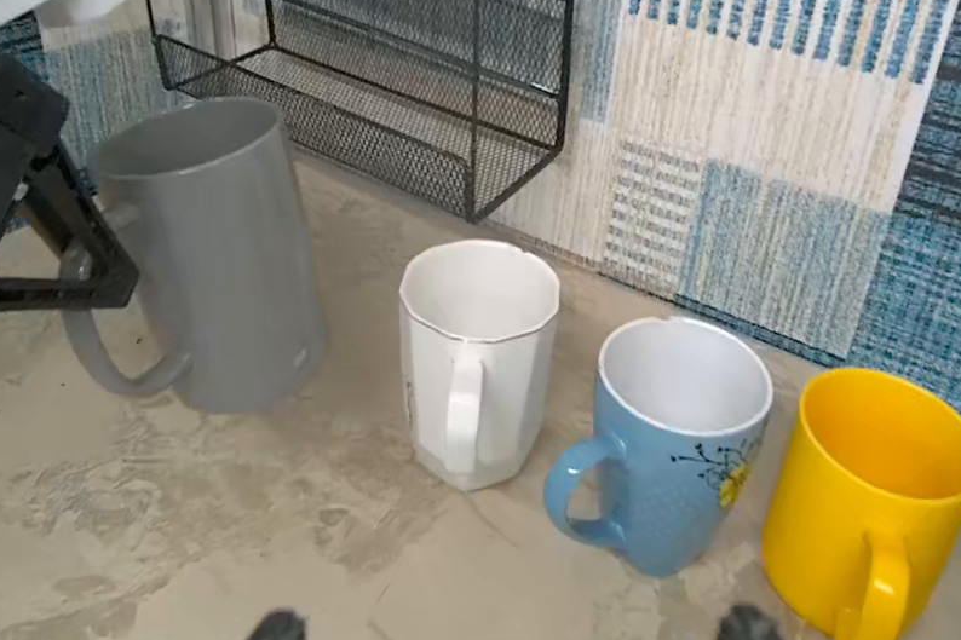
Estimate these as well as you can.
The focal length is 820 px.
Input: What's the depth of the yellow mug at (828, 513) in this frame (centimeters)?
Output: Roughly 36.7 cm.
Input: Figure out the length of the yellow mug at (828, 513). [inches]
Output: around 4.7 in
